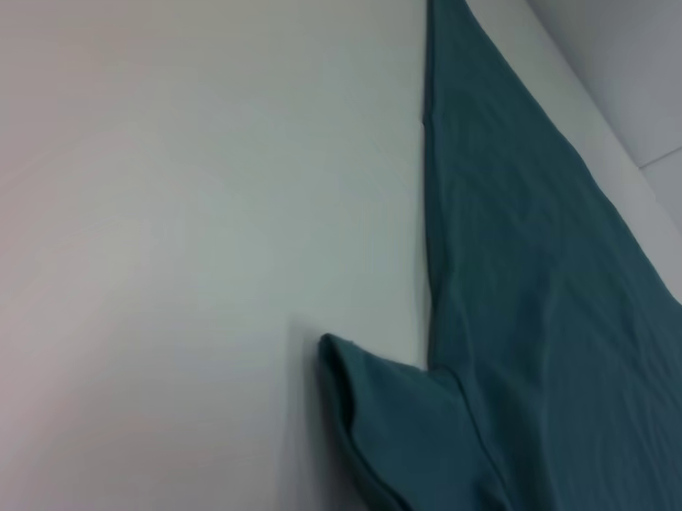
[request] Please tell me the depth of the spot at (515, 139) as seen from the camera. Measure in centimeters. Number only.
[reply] 53.2
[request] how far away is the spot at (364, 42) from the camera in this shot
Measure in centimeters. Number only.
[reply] 38.6
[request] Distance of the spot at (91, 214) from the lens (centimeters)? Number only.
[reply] 17.8
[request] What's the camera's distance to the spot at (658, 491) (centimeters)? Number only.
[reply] 43.5
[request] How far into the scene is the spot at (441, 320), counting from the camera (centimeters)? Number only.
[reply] 30.7
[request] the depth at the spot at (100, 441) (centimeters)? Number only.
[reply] 15.2
